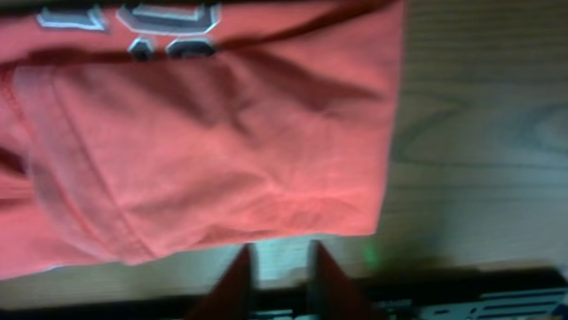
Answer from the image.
The image puts the surface at <144, 85> at a depth of 16 cm.
The surface at <143, 287> is at a depth of 29 cm.
The z-distance from the camera to the surface at <239, 106> is 17 cm.
The z-distance from the camera to the surface at <318, 190> is 20 cm.
The surface at <41, 180> has a depth from the camera of 18 cm.
The z-distance from the camera to the surface at <351, 201> is 21 cm.
In camera coordinates, the surface at <39, 145> has a depth of 17 cm.
